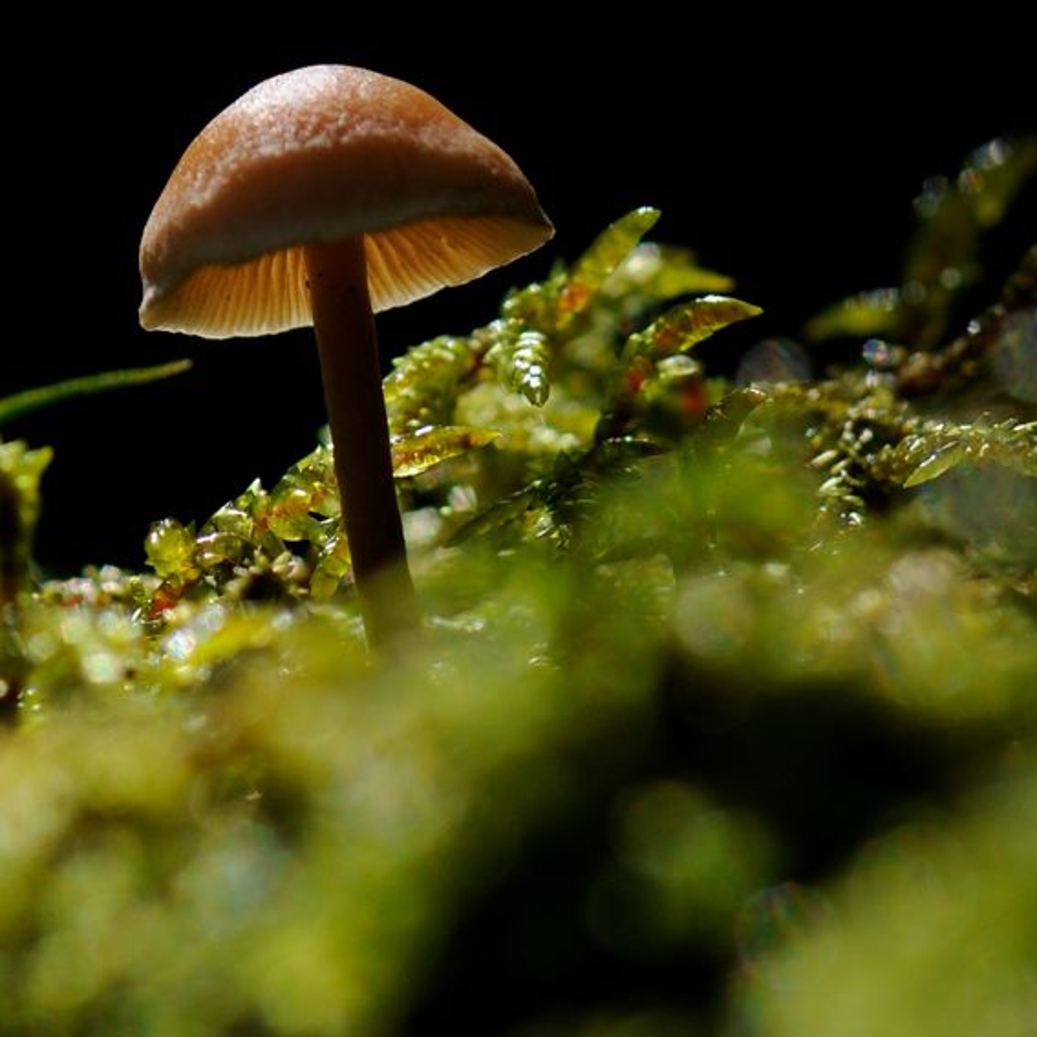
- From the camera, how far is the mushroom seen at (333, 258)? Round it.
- 3 inches
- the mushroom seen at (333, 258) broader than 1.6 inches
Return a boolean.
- False
